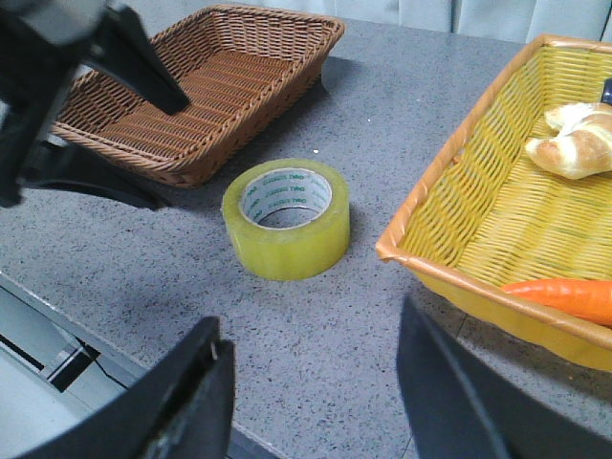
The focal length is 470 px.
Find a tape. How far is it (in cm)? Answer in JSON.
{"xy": [298, 251], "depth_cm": 37.8}
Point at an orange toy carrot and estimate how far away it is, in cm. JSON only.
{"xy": [585, 300], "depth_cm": 30.7}
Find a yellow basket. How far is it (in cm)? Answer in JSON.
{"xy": [488, 220], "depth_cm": 41.3}
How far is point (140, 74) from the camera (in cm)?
31.4
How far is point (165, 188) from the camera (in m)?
0.508
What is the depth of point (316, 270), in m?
0.399
